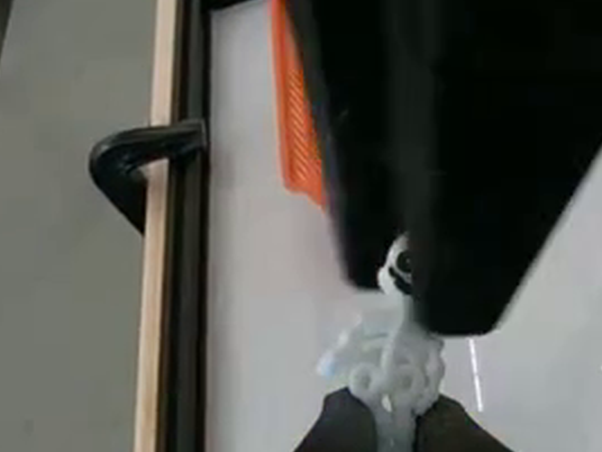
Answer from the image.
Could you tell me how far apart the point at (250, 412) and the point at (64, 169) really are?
63.7 inches

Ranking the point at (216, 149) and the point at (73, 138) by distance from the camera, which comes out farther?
the point at (73, 138)

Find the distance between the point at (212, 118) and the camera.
19.5 inches

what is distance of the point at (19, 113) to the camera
81.1 inches

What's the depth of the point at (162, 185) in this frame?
18.3 inches

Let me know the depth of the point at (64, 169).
73.8 inches

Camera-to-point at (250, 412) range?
14.8 inches

